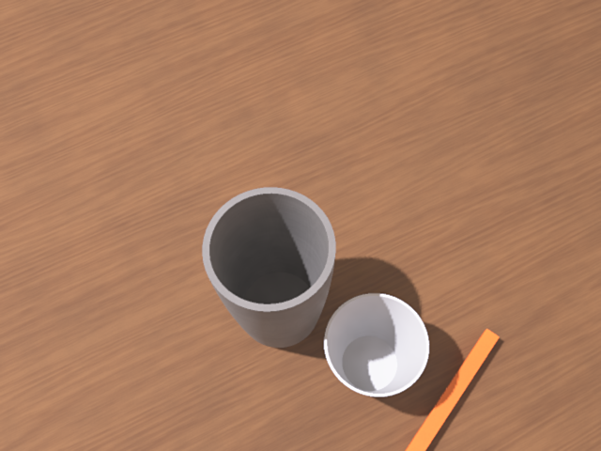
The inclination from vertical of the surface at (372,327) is 12 deg.
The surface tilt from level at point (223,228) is 89 deg.
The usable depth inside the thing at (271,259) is 0.115 m.
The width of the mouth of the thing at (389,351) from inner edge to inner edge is 0.062 m.
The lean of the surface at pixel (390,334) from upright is 12 deg.
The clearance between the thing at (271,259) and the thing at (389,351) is 0.008 m.
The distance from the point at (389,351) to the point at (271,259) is 0.106 m.
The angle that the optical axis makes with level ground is 66 deg.
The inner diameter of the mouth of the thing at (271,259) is 0.068 m.
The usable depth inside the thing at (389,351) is 0.057 m.
